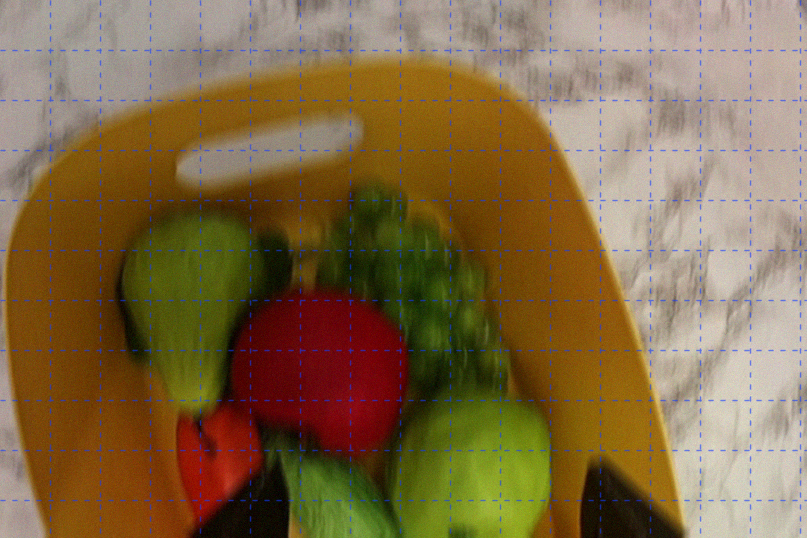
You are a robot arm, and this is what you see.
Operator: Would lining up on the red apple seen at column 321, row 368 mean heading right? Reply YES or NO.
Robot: NO.
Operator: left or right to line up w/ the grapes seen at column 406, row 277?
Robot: Left.
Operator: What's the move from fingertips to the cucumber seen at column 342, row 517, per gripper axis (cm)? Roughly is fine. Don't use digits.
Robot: Left: four centimetres; down: ten centimetres; forward: six centimetres.
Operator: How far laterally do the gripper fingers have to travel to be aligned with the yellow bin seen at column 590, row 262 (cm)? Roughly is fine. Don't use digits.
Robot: Right: six centimetres.
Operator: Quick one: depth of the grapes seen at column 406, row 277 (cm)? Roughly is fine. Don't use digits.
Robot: Twenty-two centimetres.
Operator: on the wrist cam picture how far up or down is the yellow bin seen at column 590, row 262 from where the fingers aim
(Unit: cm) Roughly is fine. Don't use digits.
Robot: Up: one centimetre.
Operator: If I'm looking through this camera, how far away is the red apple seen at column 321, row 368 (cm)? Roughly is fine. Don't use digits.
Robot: Seventeen centimetres.
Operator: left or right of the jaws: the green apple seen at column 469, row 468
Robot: Right.
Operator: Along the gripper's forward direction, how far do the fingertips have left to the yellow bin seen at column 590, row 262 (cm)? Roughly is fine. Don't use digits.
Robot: Nine centimetres.
